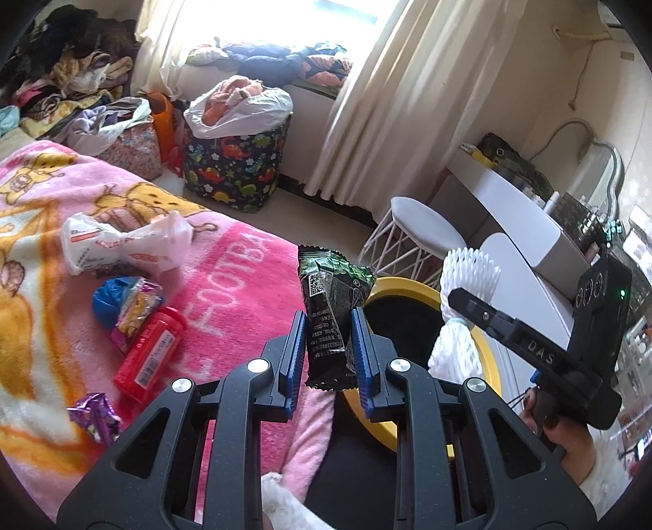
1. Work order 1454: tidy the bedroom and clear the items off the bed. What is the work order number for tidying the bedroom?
The work order number is 1454.
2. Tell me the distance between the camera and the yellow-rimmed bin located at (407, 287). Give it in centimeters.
approximately 37.2 cm
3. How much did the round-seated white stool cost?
The photo doesn't show what the stool cost, so I can't tell.
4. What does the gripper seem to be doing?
It seems to be holding a dark, shiny wrapper over a bin, perhaps to throw it away.
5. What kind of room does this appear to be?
It looks like a bedroom, with a blanket-covered bed and a white dressing table with a mirror.
